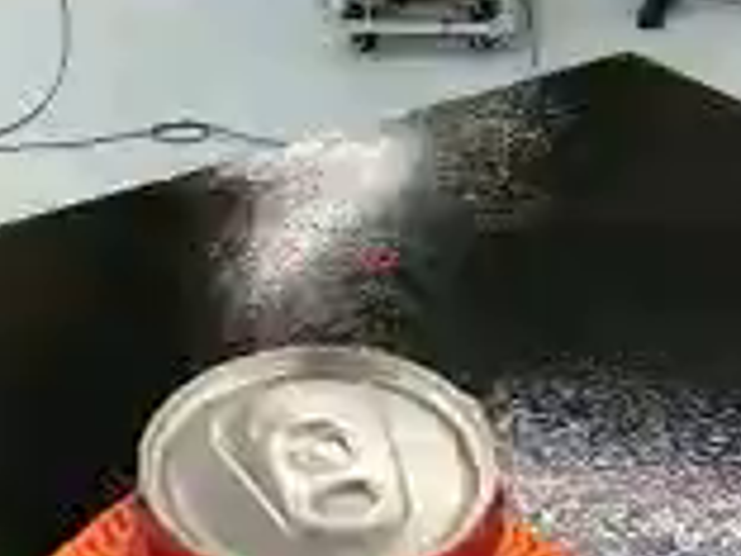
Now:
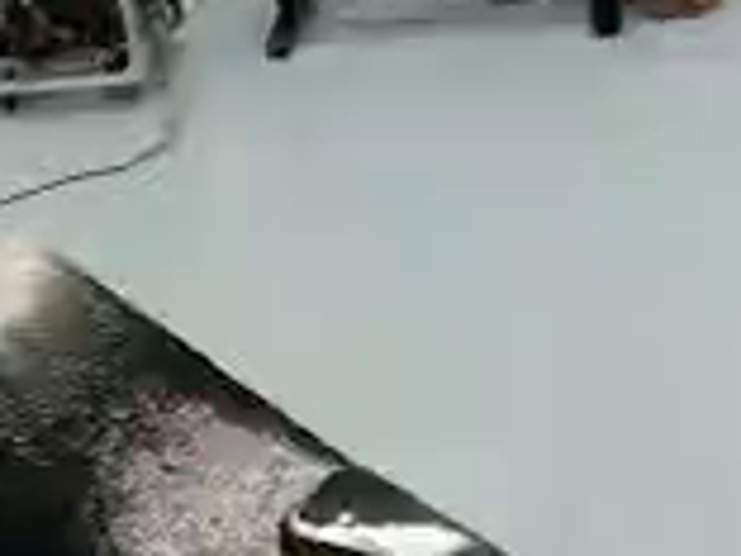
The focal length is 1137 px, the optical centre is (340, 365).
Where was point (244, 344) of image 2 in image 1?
hidden
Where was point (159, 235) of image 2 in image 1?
hidden
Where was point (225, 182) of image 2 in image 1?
hidden
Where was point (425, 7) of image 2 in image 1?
out of view
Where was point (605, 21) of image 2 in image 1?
out of view
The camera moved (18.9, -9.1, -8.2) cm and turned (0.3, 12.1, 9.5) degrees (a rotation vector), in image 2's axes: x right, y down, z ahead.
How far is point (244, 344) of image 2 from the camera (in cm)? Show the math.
Same point in image 1: hidden, so can't triangulate
Depth by eye: about 202.4 cm
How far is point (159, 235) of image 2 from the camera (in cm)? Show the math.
Same point in image 1: hidden, so can't triangulate
Depth by eye: about 238.3 cm
